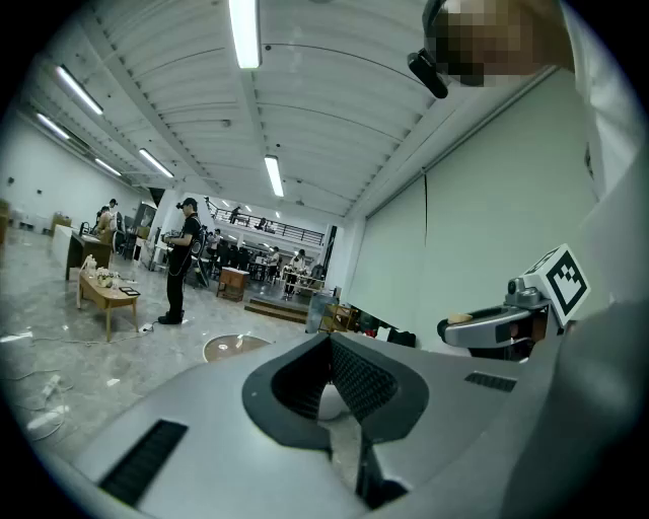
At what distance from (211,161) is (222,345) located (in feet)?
11.30

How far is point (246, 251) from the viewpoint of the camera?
4.41 metres

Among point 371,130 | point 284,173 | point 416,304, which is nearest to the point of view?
point 416,304

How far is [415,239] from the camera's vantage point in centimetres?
153.0

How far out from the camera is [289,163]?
238.9cm

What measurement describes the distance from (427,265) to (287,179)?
2.91m

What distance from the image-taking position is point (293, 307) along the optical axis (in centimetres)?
369.9

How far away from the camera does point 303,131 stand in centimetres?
166.7

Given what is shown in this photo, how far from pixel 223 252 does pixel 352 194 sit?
3.90 metres

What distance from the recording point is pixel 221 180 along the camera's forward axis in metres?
3.21

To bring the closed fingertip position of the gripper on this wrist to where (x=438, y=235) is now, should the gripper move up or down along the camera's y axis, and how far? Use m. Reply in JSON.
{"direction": "up", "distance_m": 0.249}

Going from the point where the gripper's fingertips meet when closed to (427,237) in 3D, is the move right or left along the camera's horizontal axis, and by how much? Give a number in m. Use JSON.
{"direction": "right", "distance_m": 0.997}

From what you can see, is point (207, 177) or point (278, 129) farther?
point (207, 177)

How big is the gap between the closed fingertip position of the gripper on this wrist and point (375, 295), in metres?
2.13

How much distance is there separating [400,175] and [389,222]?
68.2cm

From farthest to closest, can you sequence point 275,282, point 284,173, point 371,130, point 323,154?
point 275,282, point 284,173, point 323,154, point 371,130

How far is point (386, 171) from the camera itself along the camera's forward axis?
1913mm

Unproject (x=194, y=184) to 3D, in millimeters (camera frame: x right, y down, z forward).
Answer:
(-3708, -2051, 3321)

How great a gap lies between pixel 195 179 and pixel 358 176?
414.0cm

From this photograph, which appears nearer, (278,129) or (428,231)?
(428,231)

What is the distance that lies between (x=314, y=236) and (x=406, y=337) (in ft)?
15.26

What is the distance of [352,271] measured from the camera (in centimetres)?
300.8

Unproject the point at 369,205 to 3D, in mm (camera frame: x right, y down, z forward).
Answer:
(817, -957, 2680)

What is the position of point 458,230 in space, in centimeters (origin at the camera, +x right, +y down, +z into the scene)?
(106.7, -21.3, 98.8)

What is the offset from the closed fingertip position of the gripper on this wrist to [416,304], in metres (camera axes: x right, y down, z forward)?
(0.853, 0.396, 1.184)

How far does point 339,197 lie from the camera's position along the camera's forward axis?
322.3 cm

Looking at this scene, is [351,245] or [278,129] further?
[351,245]
